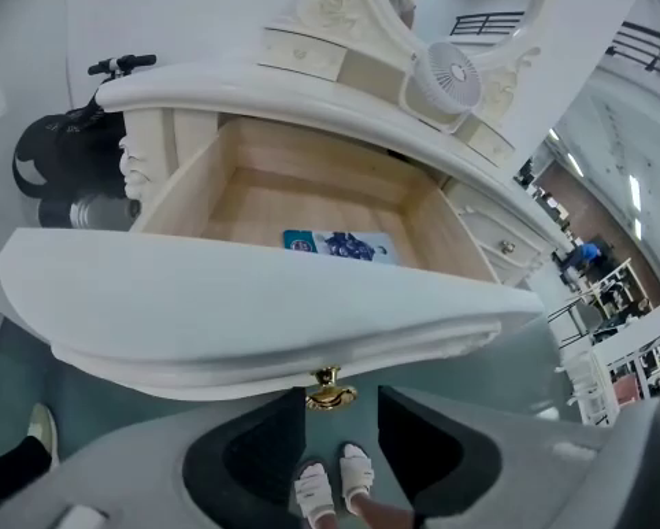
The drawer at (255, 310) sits 7 cm from the camera.
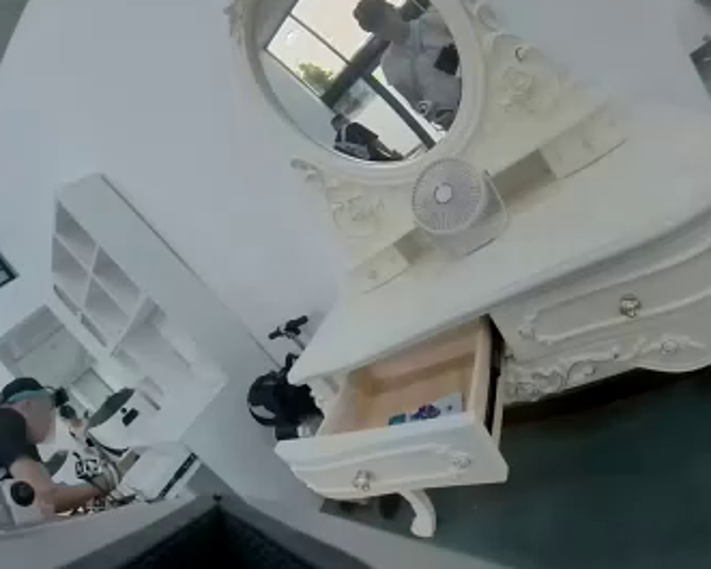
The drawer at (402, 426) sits 44 cm from the camera.
